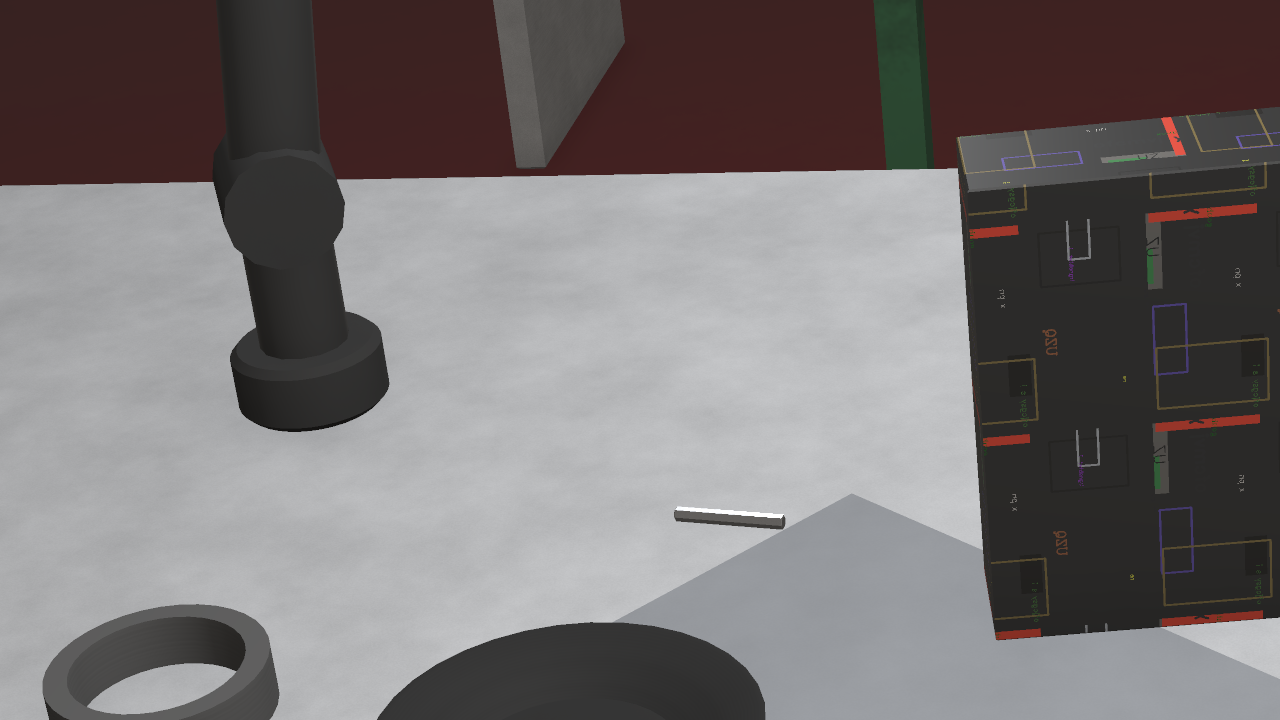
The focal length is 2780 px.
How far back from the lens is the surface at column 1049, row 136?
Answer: I'd say 111 centimeters.
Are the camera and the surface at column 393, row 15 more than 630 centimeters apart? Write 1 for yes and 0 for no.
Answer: 0
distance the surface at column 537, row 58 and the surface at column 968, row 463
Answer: Roughly 253 centimeters.
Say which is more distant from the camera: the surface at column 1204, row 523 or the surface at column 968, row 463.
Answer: The surface at column 968, row 463 is further.
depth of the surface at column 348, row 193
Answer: 170 centimeters, roughly.
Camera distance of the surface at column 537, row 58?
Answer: Roughly 377 centimeters.
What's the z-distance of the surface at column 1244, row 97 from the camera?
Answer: It's 377 centimeters away.
